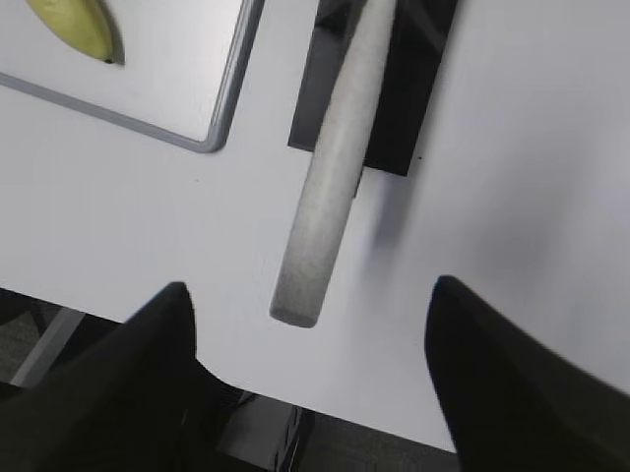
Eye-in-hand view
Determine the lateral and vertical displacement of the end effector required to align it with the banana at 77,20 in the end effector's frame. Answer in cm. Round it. Left by 13 centimetres and up by 6 centimetres
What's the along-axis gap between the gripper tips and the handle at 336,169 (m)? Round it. Roughly 0.06 metres
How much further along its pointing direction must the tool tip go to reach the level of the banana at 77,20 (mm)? Roughly 199 millimetres
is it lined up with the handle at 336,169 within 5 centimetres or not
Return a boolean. True
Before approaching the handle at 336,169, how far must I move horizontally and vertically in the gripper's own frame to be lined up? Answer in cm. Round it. Right by 1 centimetre and up by 2 centimetres
